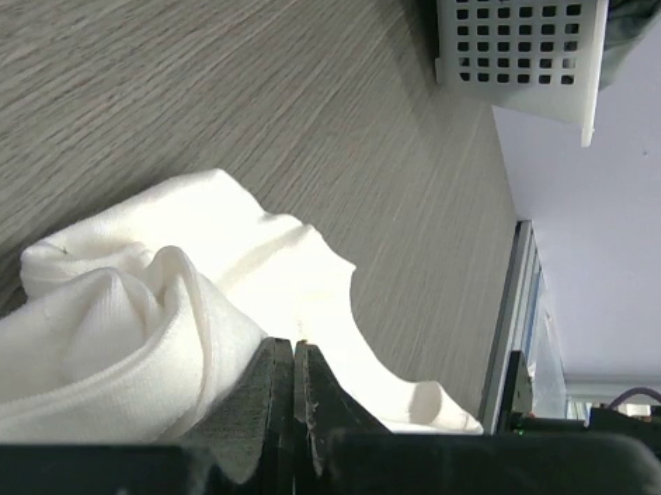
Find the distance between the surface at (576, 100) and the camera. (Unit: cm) 36.7cm.
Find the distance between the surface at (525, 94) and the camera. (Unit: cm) 38.5cm.
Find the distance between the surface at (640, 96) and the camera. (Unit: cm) 57.9cm.
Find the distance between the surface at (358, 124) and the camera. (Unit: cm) 29.8cm.
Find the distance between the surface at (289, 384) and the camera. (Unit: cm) 10.6cm.
